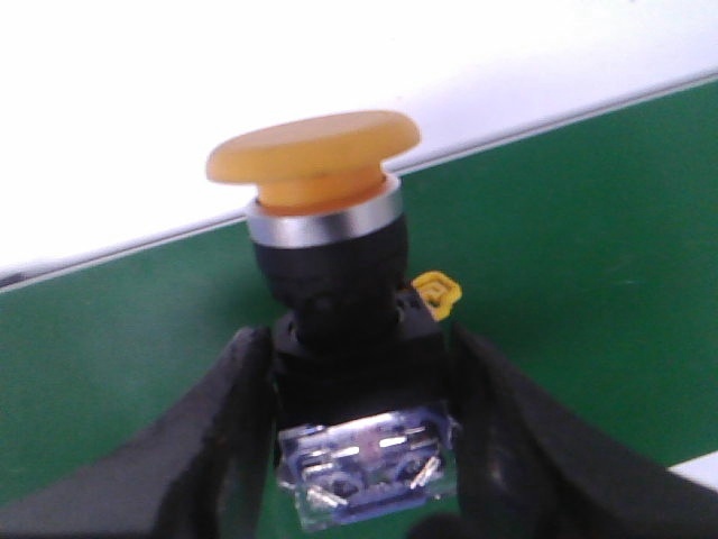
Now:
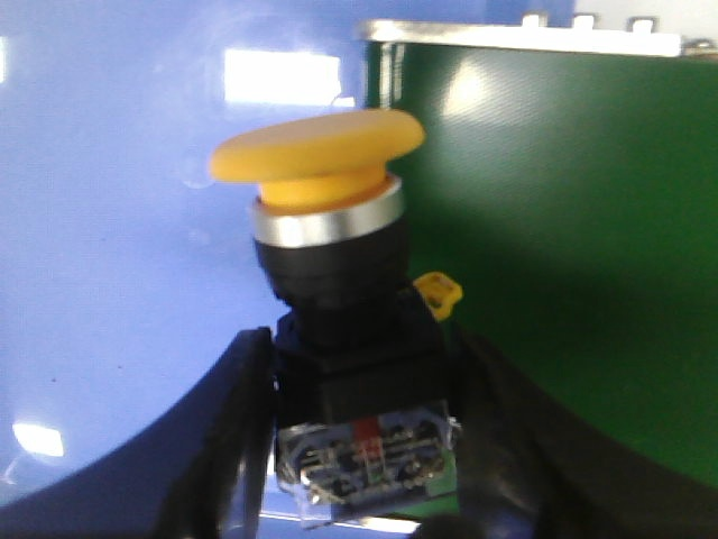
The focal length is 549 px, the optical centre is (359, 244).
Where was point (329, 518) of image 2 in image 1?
moved
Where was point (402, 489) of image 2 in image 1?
moved
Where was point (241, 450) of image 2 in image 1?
on the gripper
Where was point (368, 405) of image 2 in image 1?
moved
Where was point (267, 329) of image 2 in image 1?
on the gripper
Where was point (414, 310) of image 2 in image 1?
on the gripper
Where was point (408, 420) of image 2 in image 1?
moved
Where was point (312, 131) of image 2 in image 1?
moved
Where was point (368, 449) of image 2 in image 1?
moved
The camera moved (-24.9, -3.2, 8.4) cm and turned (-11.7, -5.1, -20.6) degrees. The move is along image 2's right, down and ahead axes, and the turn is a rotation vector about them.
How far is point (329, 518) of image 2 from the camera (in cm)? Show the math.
In image 1: it moved, so can't triangulate
Depth: about 11.8 cm
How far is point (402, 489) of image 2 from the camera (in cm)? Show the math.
In image 1: it moved, so can't triangulate
Depth: about 11.7 cm
